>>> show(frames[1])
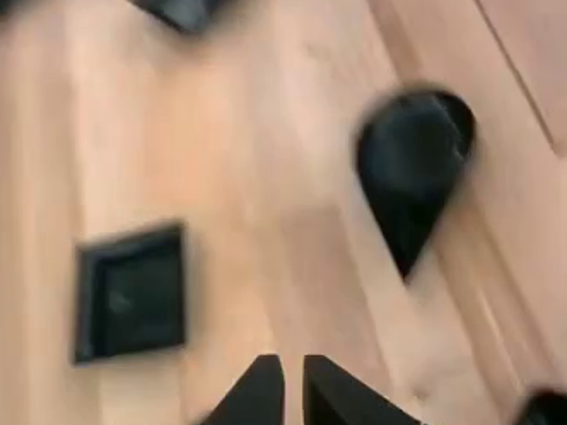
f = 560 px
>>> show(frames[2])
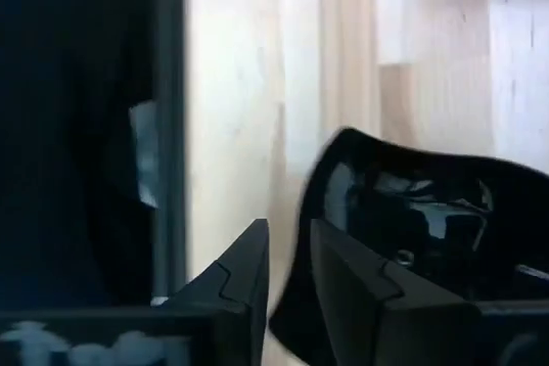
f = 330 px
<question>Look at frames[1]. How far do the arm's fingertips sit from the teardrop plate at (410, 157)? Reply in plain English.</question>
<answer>I'd put it at 16.3 centimetres.</answer>
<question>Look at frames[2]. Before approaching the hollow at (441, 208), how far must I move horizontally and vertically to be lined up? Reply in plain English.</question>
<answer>That's 5.6 centimetres to the right and 0.2 centimetres up.</answer>
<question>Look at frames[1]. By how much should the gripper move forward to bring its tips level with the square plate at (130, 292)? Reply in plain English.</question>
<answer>Roughly 16.7 centimetres ahead of the tips.</answer>
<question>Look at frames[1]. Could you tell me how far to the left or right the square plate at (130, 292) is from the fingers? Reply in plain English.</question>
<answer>I'd say 7.1 centimetres to the left.</answer>
